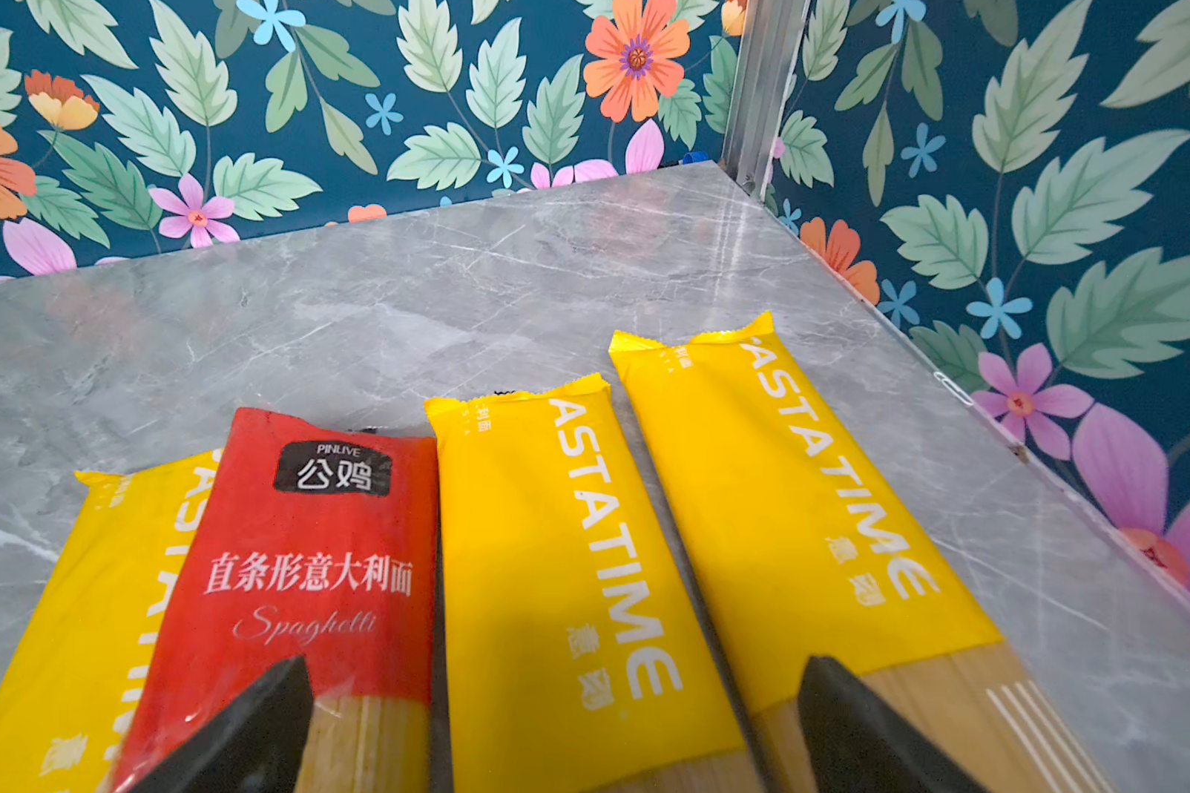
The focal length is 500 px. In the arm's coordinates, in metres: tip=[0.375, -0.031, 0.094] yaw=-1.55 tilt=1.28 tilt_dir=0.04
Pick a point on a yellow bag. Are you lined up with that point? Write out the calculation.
Yellow bag: at (30, 785)
Going straight down, the gripper lands at: (562, 761)
Error right in the image ≈ -0.144 m
Error up in the image ≈ -0.001 m
Image right, in the arm's axes = (cos(yaw), sin(yaw)) = (cos(-1.55), sin(-1.55)) = (0.021, -1.000)
Image up, in the arm's axes = (-sin(yaw), cos(yaw)) = (1.000, 0.021)
Move = error right × image right + error up × image up = -0.144 × (0.021, -1.000) + (-0.001) × (1.000, 0.021) = (-0.004, 0.144) m
Goal = tip + move = (0.375, -0.031) + (-0.004, 0.144) = (0.371, 0.113) m
Length of the move = √((-0.004)² + 0.144²) = 0.144 m
Lined up (within 0.02 m)? 0.144 ≥ 0.02, so no
